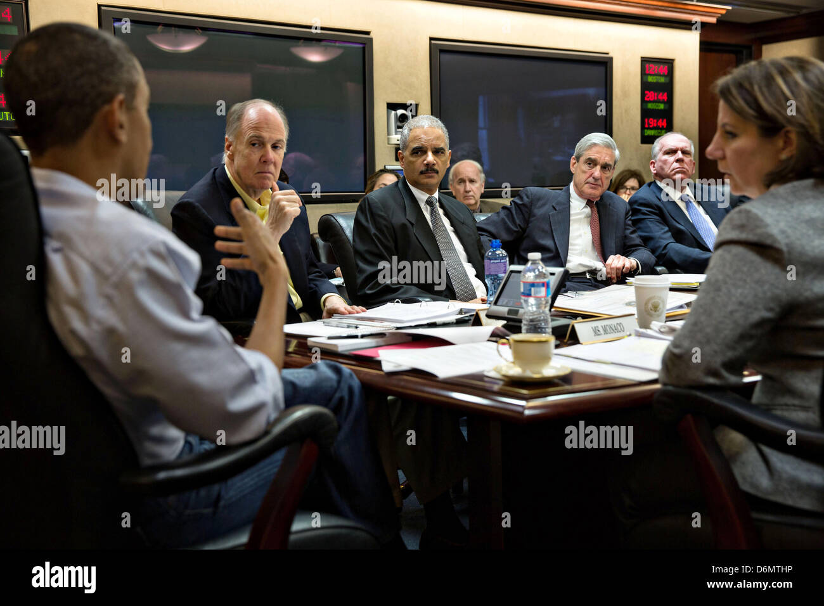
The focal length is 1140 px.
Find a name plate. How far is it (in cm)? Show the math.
Position in the image: (604, 328)
Endpoints: (575, 332), (637, 324)
Apparent span = sqrt((637 - 575)**2 + (332 - 324)**2) = 63 px
Real span ~ 14.1 cm
Depth = focal length * real span / apparent span = 1140 * 14.1 / 63 = 255.1 cm
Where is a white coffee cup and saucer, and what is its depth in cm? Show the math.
Position in the image: (529, 359)
Endpoints: (485, 373), (571, 369)
Apparent span = sqrt((571 - 485)**2 + (373 - 369)**2) = 86 px
Real span ~ 16.7 cm
Depth = focal length * real span / apparent span = 1140 * 16.7 / 86 = 221.4 cm
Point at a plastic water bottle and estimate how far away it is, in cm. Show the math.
Position in the image: (535, 296)
Endpoints: (534, 252), (536, 332)
Apparent span = sqrt((536 - 534)**2 + (332 - 252)**2) = 80 px
Real span ~ 17.9 cm
Depth = focal length * real span / apparent span = 1140 * 17.9 / 80 = 255.1 cm
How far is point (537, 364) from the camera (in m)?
2.209
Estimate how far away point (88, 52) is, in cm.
193.2
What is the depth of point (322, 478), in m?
2.234
